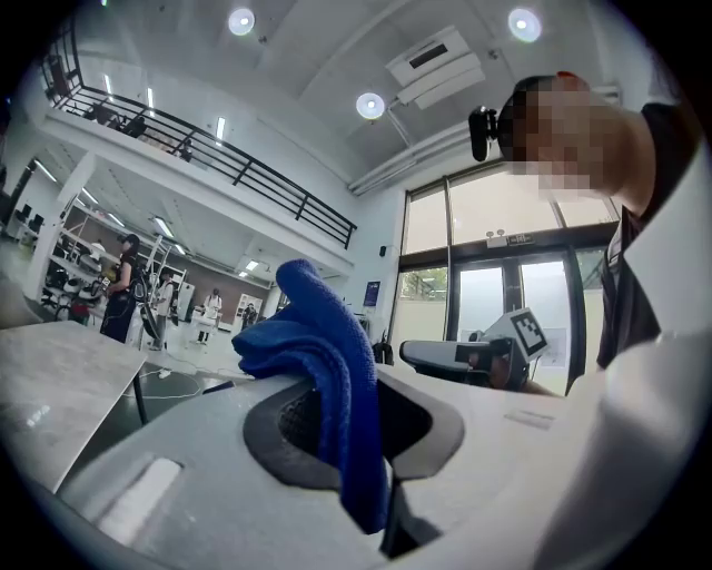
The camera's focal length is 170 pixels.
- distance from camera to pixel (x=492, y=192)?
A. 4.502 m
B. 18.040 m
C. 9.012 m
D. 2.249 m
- D.
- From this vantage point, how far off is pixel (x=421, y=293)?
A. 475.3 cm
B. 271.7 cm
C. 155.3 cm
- B.
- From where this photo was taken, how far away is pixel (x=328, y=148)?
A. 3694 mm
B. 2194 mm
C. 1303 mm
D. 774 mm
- A.
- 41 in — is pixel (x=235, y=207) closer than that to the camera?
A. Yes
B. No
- B.
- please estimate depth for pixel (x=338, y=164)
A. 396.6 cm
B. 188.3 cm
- A.
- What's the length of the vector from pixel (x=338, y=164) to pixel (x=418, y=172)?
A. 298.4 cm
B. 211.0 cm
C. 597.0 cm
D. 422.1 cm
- B.
